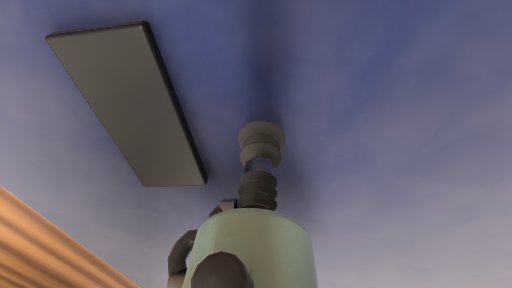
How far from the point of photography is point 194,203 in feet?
0.668

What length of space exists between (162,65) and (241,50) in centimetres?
4.0

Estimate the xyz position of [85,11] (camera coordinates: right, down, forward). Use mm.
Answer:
(-78, -60, 109)

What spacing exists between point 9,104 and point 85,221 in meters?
0.135

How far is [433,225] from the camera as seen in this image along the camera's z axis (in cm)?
20.3

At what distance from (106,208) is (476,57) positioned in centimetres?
27.9

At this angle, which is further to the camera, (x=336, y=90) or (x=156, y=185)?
(x=156, y=185)

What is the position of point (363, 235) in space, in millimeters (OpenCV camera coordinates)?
(99, 84, 220)

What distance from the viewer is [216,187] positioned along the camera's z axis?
0.615 ft

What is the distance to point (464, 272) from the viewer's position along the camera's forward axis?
0.256m

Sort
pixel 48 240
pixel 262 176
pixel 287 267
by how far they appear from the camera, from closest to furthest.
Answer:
pixel 287 267 < pixel 262 176 < pixel 48 240

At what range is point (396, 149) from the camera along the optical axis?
0.151m

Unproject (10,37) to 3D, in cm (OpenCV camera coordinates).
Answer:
(-12.2, -5.3, 11.9)

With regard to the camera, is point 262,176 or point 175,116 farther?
point 175,116

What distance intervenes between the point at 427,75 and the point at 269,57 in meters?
0.079

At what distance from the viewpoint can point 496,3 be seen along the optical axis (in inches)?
3.83

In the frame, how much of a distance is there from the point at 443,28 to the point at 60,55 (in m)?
0.176

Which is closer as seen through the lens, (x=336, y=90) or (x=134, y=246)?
(x=336, y=90)

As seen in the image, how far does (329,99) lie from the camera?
131 mm

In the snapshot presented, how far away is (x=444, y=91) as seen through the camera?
12.4cm

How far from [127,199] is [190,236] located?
148 millimetres

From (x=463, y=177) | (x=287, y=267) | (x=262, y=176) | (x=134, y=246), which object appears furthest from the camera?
(x=134, y=246)

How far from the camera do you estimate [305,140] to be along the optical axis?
0.151 meters
